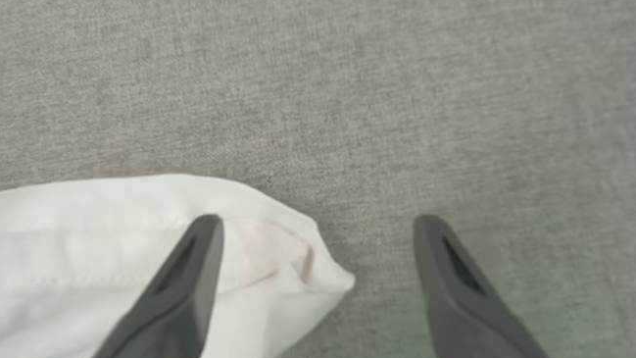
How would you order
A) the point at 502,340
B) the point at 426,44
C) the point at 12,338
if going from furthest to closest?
the point at 426,44 → the point at 12,338 → the point at 502,340

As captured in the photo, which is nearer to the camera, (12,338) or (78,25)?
(12,338)

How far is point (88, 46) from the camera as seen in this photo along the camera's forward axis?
0.16 meters

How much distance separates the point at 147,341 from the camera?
0.243 feet

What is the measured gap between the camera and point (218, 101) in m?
0.15

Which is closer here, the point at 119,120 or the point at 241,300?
the point at 241,300

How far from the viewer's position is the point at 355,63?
14.9cm

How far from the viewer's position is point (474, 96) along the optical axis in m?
0.14

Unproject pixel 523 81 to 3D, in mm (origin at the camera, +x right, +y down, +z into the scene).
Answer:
(60, -28, 142)

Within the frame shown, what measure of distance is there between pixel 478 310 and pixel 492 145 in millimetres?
69

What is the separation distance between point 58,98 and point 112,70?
21 mm

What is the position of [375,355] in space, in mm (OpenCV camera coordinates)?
(16, 49, 132)

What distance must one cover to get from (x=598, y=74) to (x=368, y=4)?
0.233ft

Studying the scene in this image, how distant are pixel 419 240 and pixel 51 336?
3.91 inches

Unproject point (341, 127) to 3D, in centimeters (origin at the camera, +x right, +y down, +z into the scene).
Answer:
(0.7, -1.6, 14.5)

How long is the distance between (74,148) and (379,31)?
10.4 centimetres

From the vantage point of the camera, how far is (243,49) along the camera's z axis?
15.4 centimetres

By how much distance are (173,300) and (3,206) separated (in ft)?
0.25

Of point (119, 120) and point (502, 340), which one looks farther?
point (119, 120)

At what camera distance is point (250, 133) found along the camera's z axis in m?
0.15

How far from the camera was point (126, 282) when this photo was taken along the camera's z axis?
0.12m

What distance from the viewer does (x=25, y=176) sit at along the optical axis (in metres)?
0.15

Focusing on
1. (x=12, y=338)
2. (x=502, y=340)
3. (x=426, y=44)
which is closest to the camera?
(x=502, y=340)
